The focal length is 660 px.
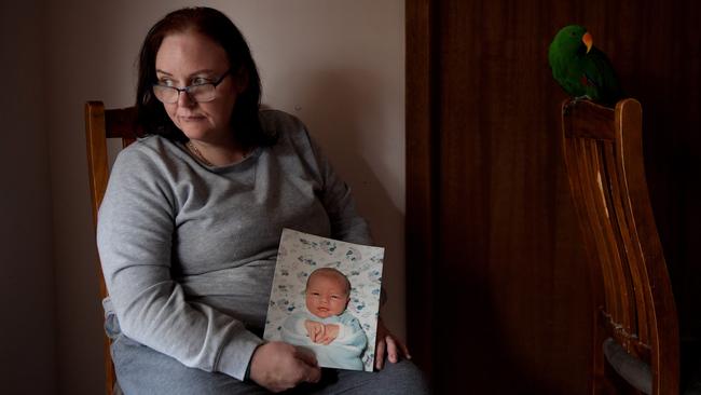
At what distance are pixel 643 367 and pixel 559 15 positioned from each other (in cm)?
86

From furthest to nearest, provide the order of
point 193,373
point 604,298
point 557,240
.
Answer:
point 557,240, point 604,298, point 193,373

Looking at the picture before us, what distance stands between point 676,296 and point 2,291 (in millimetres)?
1589

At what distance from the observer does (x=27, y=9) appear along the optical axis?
4.48 ft

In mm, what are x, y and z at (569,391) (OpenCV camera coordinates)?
(579, 511, 1737)

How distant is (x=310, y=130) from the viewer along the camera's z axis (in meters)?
1.56

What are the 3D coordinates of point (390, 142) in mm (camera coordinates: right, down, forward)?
(97, -131, 1585)

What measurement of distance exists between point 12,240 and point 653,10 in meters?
1.54

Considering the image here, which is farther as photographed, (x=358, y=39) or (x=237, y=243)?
(x=358, y=39)

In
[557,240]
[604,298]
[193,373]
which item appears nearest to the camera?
[193,373]

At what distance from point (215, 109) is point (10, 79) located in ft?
1.59

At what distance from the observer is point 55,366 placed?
1.52 metres

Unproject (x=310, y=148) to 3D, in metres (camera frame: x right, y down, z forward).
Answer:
(-0.08, -0.10, 1.33)

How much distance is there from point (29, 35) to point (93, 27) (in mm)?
128

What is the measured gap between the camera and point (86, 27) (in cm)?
143

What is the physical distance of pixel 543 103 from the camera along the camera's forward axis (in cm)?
162

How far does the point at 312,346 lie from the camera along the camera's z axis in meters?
1.05

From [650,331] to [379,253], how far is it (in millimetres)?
455

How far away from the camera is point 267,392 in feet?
3.39

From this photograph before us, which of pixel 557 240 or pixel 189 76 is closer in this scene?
pixel 189 76

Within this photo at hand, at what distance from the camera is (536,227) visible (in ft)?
5.49

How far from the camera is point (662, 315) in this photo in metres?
1.04

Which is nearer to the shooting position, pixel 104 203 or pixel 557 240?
pixel 104 203
